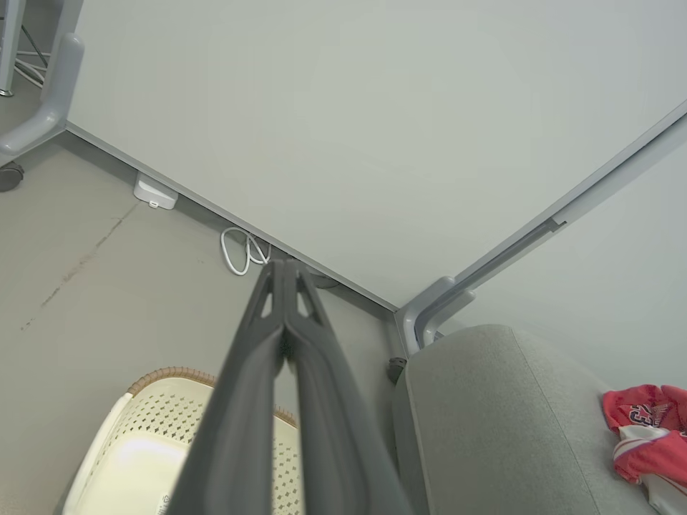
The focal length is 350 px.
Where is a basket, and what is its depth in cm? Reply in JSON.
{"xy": [130, 467], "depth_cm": 43.3}
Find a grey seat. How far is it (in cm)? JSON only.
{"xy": [505, 438], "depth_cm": 48.4}
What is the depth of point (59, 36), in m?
0.593
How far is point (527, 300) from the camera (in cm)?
90.2
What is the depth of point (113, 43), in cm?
60.3
